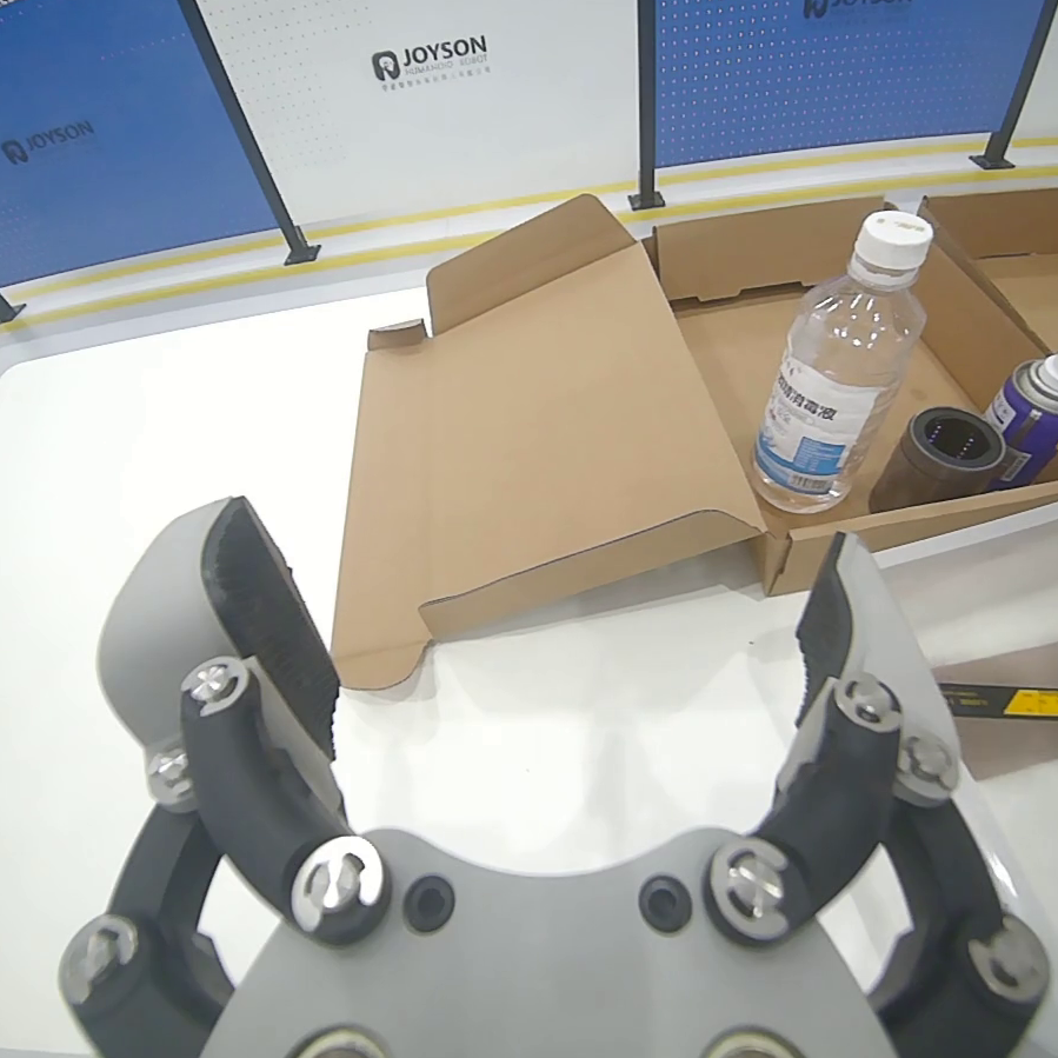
At full length, the bottle at pixel (853,337) measures close to 18.2 centimetres.
Between the bottle at pixel (853,337) and the cardboard box at pixel (571,427), the nearer to the camera turns out to be the bottle.
The bottle at pixel (853,337) measures 6.1 centimetres across.
The spray can at pixel (1046,397) is at a depth of 28.7 centimetres.
